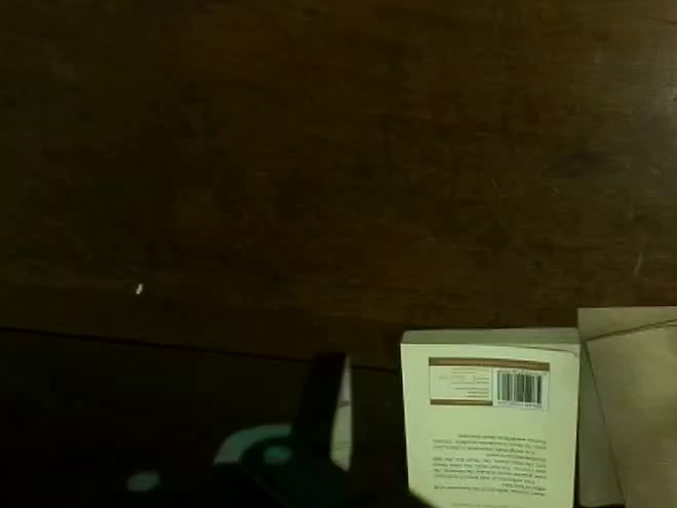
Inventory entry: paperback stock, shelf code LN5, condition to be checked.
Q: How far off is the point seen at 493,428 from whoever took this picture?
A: Roughly 53.2 centimetres from the viewpoint.
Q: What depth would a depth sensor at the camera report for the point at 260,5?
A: Somewhere near 50.6 centimetres.
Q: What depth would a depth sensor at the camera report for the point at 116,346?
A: The camera is 61.7 centimetres from the point at 116,346.
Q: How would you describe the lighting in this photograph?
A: Dim and mostly dark
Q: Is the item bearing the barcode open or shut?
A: Shut
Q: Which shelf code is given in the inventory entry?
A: The shelf code given in the entry is LN5.
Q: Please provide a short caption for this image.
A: A pale paperback lies beside brown paper-like items on a dark wooden surface.
